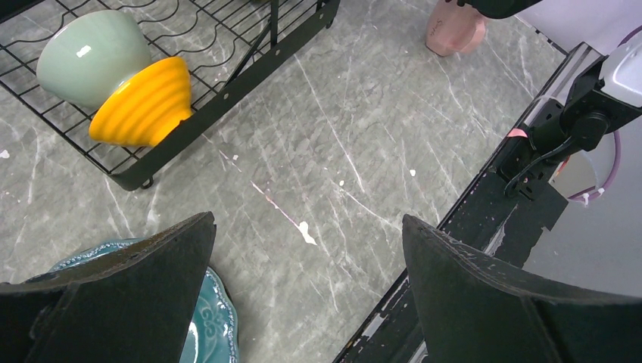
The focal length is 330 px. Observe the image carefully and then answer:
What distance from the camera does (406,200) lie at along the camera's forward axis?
0.45 meters

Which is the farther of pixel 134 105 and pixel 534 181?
pixel 534 181

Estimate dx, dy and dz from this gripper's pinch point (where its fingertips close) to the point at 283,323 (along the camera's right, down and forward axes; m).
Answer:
(-0.035, 0.140, 0.218)

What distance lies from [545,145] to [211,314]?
50.7 centimetres

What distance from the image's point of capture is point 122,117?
30.8 centimetres

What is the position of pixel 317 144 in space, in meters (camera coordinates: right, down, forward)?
(-0.004, -0.054, 0.451)

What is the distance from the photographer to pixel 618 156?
1.773 ft

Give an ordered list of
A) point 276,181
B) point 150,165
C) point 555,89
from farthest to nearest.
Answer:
1. point 555,89
2. point 276,181
3. point 150,165

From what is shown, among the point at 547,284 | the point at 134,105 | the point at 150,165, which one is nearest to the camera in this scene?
the point at 547,284

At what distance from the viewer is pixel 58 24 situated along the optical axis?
437 millimetres

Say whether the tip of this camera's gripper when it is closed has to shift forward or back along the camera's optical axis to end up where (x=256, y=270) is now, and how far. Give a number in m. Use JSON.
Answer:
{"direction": "forward", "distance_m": 0.231}

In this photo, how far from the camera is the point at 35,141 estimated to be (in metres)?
0.38

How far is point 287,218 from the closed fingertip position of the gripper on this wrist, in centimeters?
26.2

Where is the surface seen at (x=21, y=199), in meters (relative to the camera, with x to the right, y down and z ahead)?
(-0.333, 0.017, 0.360)

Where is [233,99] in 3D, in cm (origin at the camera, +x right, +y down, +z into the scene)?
(-11.1, -10.7, 41.6)

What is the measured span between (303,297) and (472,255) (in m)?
0.31

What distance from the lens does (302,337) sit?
1.198ft

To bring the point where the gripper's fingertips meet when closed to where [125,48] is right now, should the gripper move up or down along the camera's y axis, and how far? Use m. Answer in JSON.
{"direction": "up", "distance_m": 0.153}

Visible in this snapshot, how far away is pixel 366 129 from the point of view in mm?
474

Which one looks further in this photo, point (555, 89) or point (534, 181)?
point (555, 89)

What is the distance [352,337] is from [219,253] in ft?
0.60

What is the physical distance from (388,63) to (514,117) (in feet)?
0.75

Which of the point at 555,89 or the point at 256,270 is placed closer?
the point at 256,270

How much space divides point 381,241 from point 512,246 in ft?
0.61

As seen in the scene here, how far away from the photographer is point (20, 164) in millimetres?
372

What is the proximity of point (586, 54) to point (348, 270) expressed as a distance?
0.64 metres

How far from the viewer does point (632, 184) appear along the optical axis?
1.735ft
